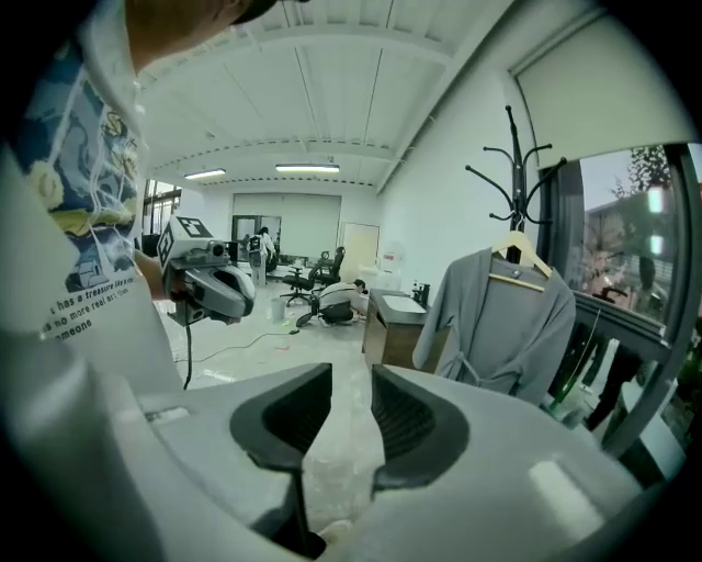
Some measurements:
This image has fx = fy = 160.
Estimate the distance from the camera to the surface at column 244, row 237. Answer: It's about 14.5ft away.
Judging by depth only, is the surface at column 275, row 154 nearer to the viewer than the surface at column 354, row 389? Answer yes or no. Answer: No.
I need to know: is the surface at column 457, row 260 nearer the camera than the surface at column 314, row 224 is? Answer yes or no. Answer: Yes.
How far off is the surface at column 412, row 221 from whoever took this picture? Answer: It's roughly 6.6ft from the lens.
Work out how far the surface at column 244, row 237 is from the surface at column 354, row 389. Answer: roughly 16.8ft
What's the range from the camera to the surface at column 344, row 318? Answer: Around 7.7ft.
